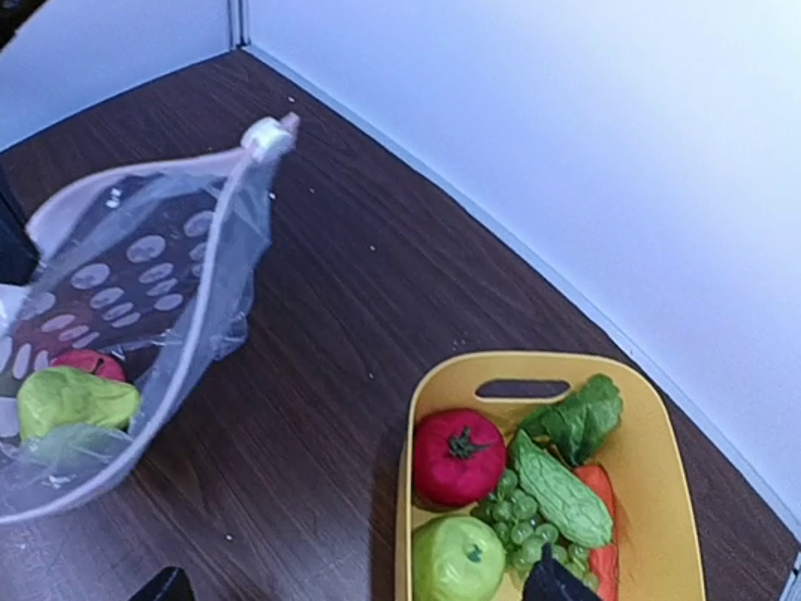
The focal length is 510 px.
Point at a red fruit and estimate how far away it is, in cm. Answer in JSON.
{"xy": [458, 446], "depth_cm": 36.0}
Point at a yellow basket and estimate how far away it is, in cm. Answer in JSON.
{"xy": [661, 568], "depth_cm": 30.3}
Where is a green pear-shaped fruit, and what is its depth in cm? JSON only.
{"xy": [60, 393], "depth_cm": 29.4}
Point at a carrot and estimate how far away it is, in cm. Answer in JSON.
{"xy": [604, 558], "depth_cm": 34.2}
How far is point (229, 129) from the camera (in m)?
0.646
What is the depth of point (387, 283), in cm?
52.2
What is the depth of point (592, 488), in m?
0.368
